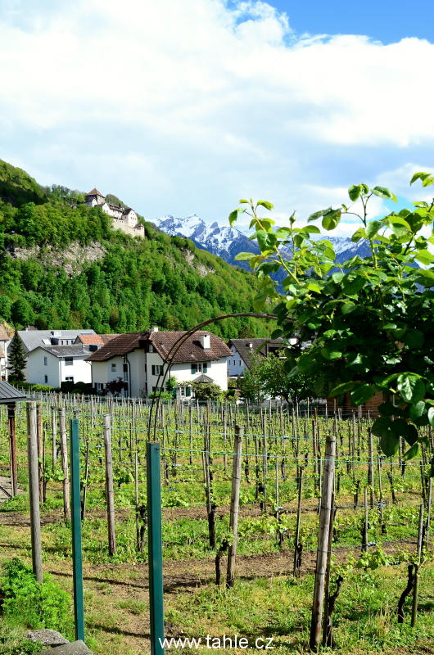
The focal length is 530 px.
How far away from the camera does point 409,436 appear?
184cm

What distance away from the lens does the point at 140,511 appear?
792 cm

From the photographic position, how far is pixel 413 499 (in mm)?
10680

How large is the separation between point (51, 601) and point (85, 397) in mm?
35895

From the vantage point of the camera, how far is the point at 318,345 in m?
2.03

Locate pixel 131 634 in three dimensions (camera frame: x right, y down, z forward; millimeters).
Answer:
(-813, 2912, 5035)

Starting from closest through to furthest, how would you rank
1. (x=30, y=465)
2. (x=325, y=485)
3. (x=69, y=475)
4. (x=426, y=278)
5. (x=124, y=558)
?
(x=426, y=278) → (x=325, y=485) → (x=30, y=465) → (x=124, y=558) → (x=69, y=475)

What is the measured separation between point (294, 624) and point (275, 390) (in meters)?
26.5

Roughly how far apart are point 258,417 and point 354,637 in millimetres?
16913

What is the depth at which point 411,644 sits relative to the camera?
483cm

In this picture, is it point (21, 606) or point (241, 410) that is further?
point (241, 410)

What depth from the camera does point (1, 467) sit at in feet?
47.1

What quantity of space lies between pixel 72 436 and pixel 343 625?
127 inches

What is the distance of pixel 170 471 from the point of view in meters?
13.9

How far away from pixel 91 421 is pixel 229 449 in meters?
6.55

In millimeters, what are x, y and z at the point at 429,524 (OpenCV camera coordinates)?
(3099, 2872, 7734)

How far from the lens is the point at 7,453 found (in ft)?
53.3

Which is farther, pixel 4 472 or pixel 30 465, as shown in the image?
pixel 4 472

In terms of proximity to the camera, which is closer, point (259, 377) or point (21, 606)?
point (21, 606)

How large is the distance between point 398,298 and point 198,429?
17.9 meters

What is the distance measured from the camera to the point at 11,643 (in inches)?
154

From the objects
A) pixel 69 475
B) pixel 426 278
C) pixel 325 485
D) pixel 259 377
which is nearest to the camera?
pixel 426 278

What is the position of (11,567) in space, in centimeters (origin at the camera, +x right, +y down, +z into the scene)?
(-207, 242, 534)
